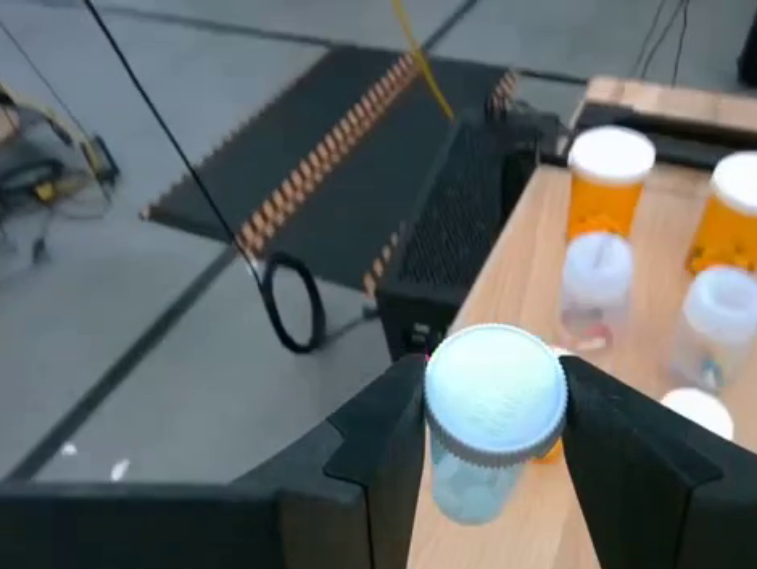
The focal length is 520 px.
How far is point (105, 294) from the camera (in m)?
1.686
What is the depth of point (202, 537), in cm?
3.5
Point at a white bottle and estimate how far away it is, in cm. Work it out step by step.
Location: (596, 263)
Edges: (561, 289), (628, 294)
Size in the image = √((628 - 561)² + (294 - 289)²) = 67 px
Real size ≈ 3.2 cm
Distance = focal length · real size / size in the image = 520 · 3.2 / 67 = 24.8 cm
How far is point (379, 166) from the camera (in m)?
2.026
